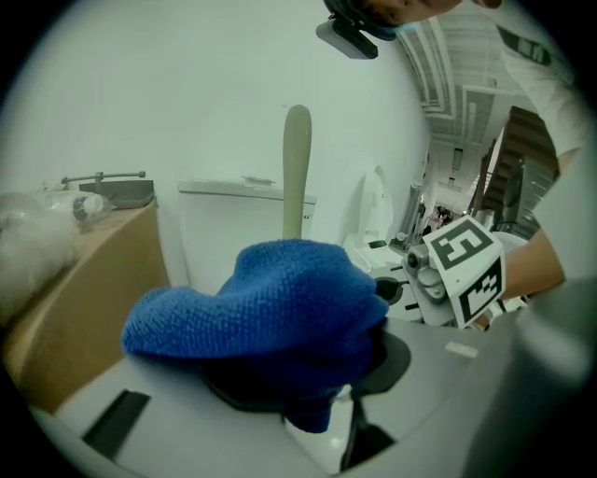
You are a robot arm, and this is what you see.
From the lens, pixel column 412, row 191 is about 72.7 in away.
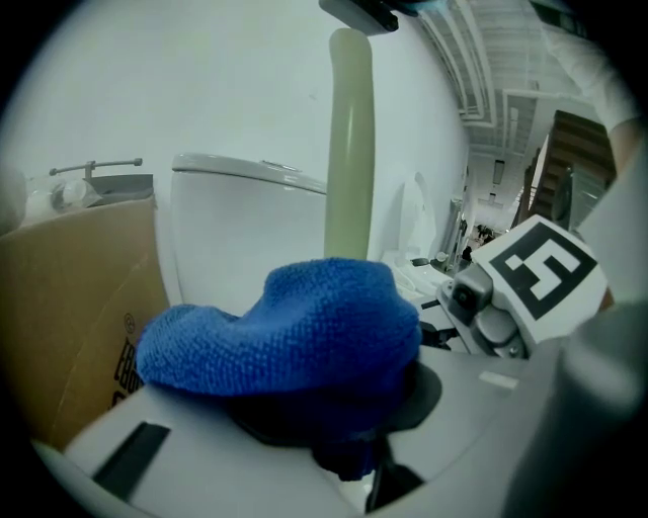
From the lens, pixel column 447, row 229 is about 78.1 in away.
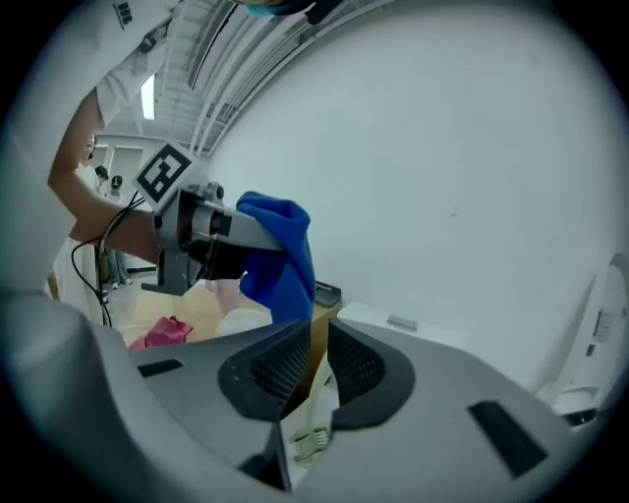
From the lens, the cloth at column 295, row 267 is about 6.0 in away.
